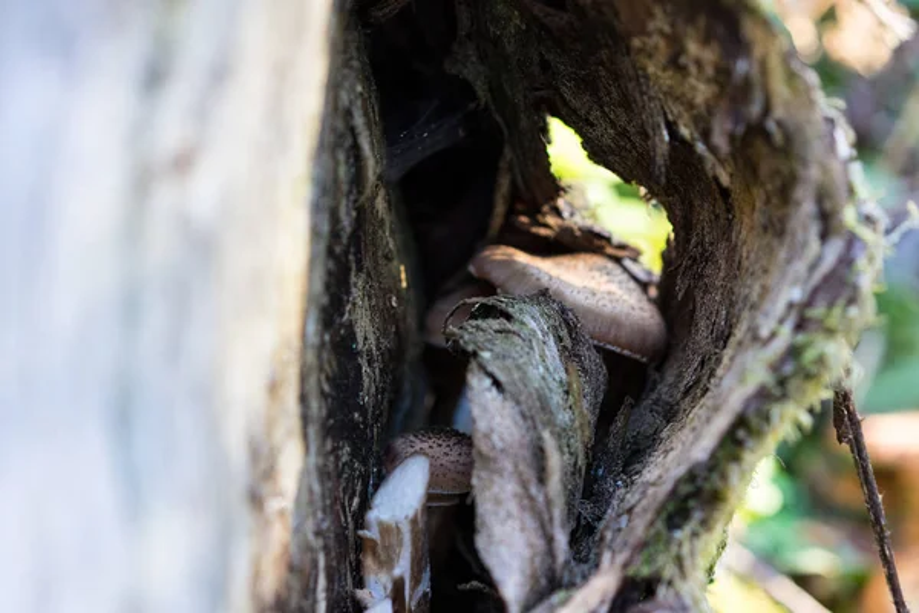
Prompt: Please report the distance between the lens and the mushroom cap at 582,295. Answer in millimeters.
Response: ~305 millimeters.

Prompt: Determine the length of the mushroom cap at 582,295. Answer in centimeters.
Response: ~5.5 centimeters.

